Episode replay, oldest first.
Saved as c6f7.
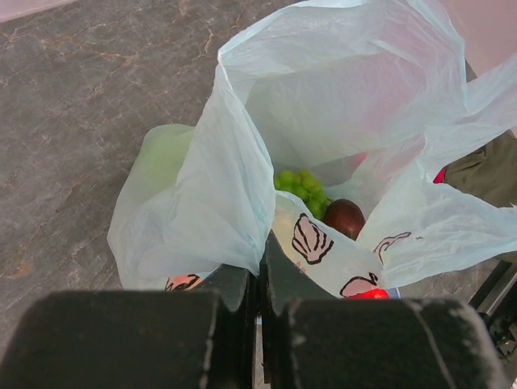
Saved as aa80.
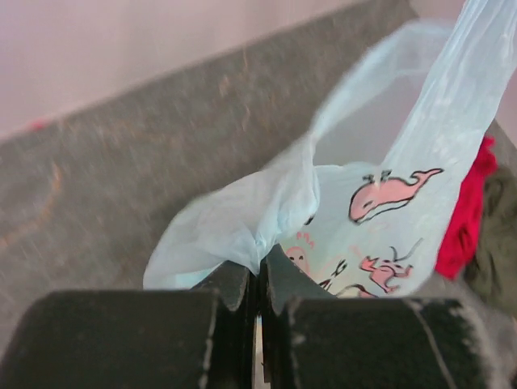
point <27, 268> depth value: 36.7 centimeters
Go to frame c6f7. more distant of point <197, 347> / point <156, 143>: Point <156, 143>
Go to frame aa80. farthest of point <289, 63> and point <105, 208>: Point <289, 63>
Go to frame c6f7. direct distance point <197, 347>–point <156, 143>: 40.0 centimeters
